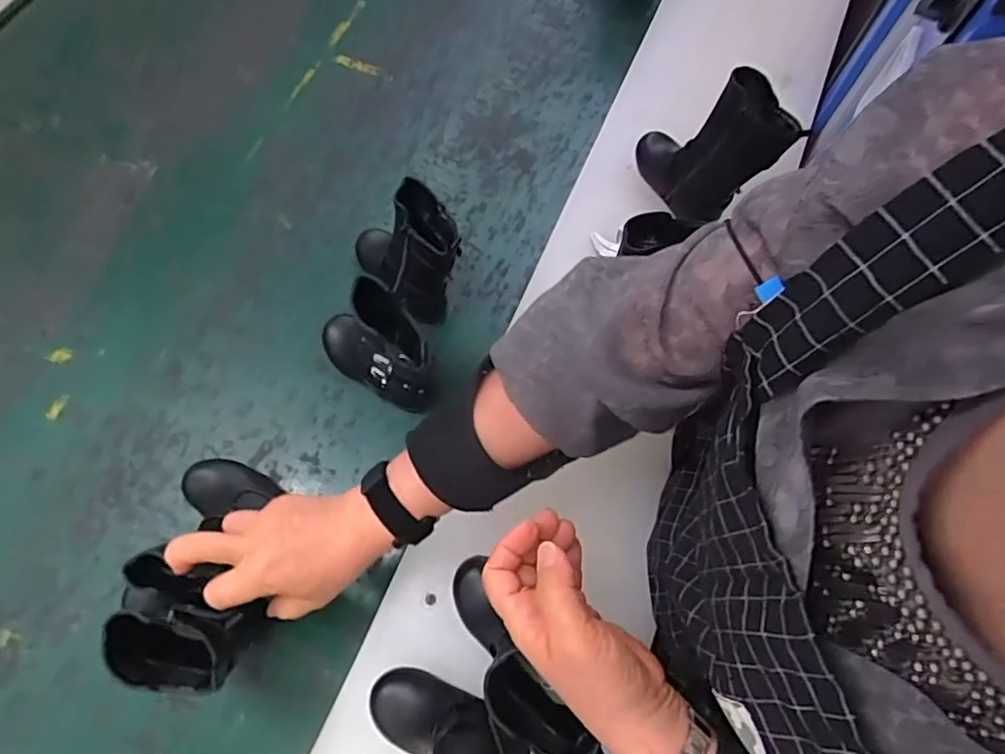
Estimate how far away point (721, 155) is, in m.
0.603
